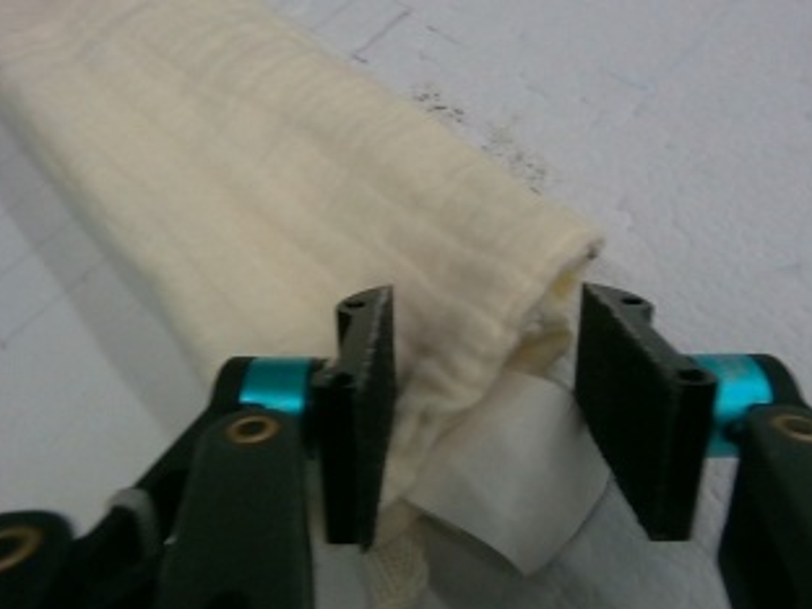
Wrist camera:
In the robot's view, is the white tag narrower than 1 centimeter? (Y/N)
N
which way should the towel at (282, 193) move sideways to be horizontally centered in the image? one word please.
right
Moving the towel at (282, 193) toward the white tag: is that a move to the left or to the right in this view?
right
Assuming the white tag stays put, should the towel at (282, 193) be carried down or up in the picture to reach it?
down
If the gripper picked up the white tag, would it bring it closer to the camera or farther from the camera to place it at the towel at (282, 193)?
farther
